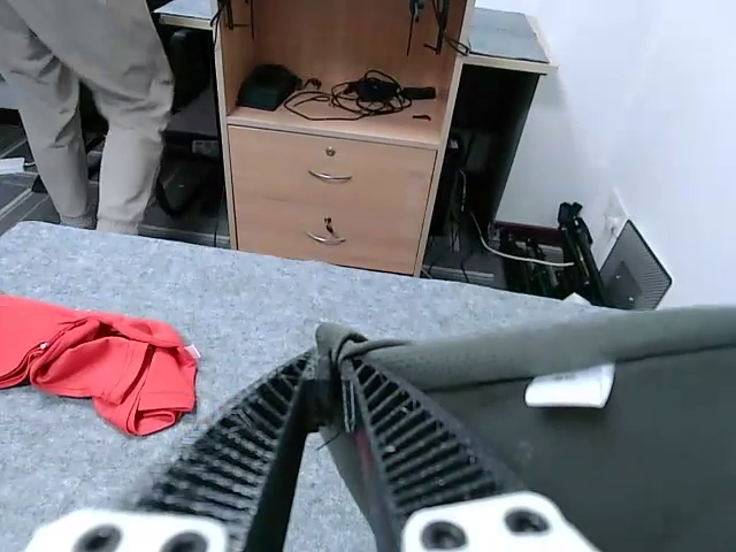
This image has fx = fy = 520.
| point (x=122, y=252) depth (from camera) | 0.67 m |
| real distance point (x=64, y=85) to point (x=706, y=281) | 1.47 m |
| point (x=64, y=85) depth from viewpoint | 1.30 m |
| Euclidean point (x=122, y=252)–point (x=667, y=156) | 0.99 m |
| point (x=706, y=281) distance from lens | 0.90 m |
